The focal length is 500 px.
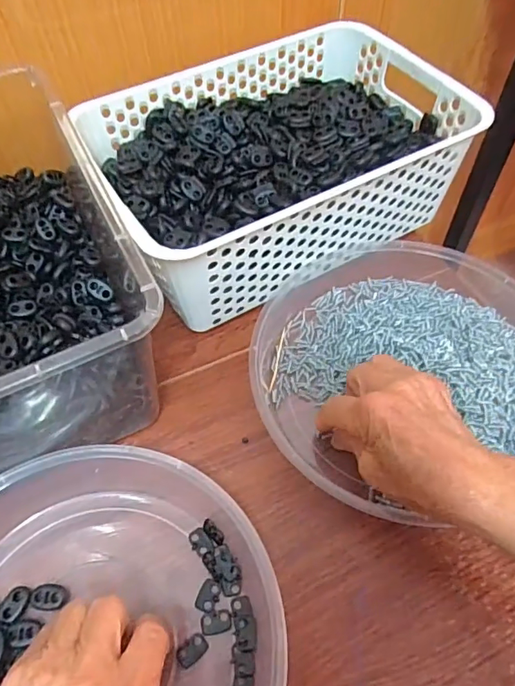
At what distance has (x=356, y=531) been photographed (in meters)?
0.337

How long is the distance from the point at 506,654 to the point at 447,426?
143mm

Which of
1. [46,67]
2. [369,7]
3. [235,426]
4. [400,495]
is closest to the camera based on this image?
[400,495]

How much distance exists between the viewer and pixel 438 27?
2.026 feet

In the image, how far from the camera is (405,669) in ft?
0.973

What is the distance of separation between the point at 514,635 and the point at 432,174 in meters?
0.337

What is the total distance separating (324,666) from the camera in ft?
0.973

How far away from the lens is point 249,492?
13.97 inches

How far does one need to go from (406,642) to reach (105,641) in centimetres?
17.8

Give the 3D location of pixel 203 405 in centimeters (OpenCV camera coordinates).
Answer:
(-4.3, 4.9, 39.6)

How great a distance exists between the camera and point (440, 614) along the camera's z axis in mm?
310

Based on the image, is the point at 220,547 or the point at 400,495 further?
the point at 220,547

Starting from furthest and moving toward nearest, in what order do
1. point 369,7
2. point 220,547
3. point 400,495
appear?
1. point 369,7
2. point 220,547
3. point 400,495

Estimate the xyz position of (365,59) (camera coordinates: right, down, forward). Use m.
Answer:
(0.107, -0.279, 0.495)

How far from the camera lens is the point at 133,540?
340mm

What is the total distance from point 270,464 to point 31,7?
0.425m

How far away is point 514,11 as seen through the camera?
0.660m

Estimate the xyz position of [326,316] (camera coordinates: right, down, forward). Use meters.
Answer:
(0.059, -0.023, 0.431)

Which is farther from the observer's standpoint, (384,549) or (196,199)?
(196,199)

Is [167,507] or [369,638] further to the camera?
[167,507]

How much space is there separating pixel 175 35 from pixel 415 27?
30.3cm

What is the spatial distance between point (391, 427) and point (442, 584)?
119mm

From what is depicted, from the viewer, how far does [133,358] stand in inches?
13.76
